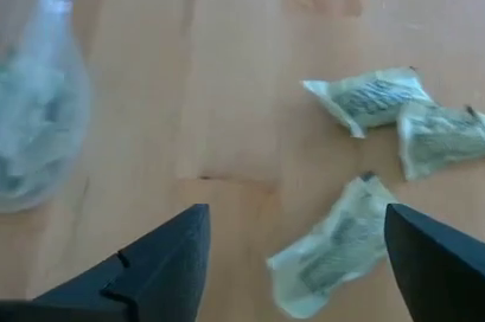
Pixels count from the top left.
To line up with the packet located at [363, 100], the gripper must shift right.
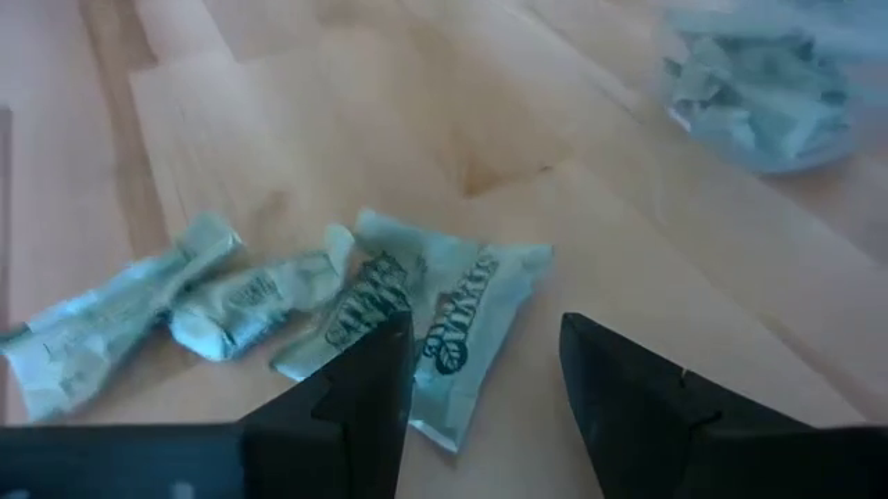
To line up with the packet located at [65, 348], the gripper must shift left.
